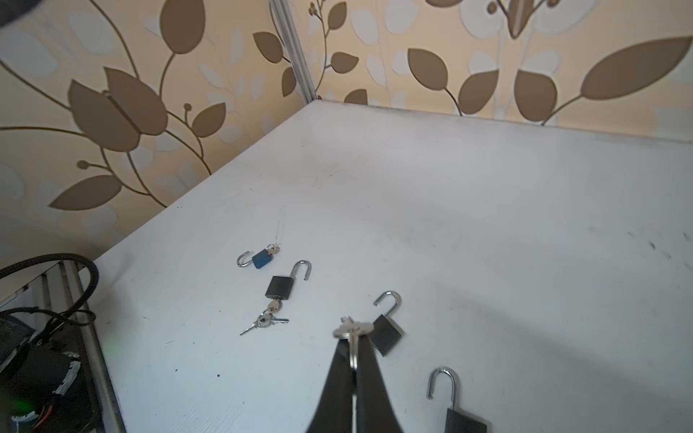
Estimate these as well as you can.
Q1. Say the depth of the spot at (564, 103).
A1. Its depth is about 44.9 centimeters.

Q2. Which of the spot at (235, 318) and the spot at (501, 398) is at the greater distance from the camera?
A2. The spot at (235, 318) is further away.

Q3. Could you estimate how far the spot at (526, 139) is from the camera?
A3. I'd say 44.8 centimeters.

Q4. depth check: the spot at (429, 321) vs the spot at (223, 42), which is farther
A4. My answer is the spot at (223, 42).

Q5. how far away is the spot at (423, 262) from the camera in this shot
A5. Its depth is about 32.8 centimeters.

